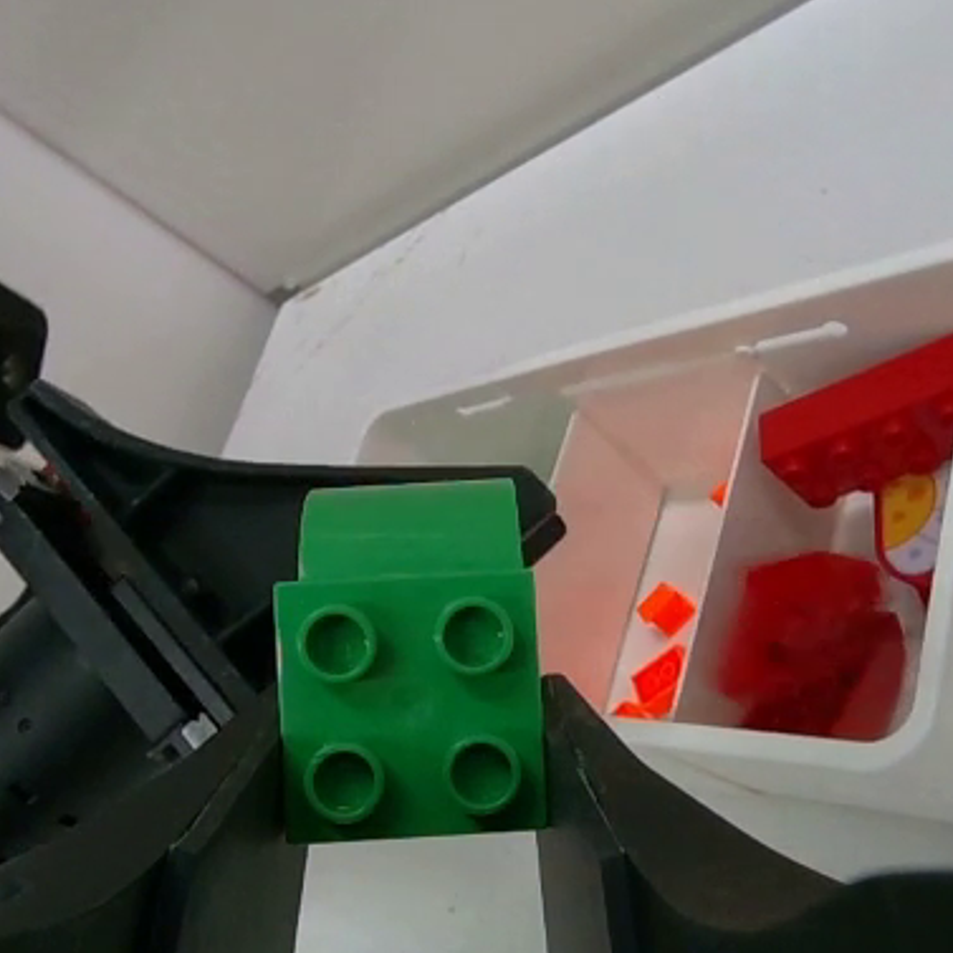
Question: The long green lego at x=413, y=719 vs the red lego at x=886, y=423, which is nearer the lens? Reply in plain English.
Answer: Measured from the camera, the closer of the long green lego at x=413, y=719 and the red lego at x=886, y=423 is the long green lego.

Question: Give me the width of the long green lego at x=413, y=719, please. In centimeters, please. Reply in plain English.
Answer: Side to side, the width of the long green lego at x=413, y=719 is about 3.2 centimeters.

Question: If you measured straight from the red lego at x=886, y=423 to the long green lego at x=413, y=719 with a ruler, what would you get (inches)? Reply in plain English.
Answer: The distance of the red lego at x=886, y=423 from the long green lego at x=413, y=719 is about 8.4 inches.

